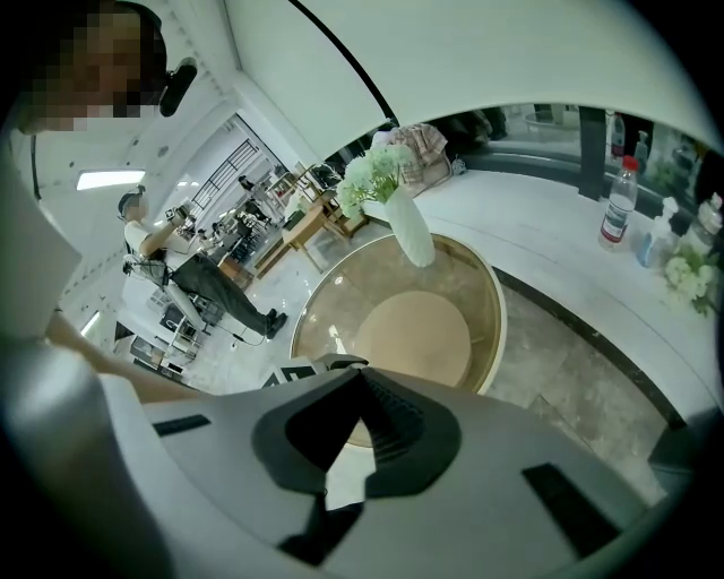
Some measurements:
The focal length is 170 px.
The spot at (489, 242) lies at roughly 583 mm from the camera.
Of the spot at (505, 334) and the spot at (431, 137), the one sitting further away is the spot at (431, 137).
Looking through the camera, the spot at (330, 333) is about 670 mm away.
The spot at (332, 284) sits 687 mm from the camera.
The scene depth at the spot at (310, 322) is 628 mm.
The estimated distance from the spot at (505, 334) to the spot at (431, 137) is 799 mm.
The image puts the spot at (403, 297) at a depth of 719 mm.
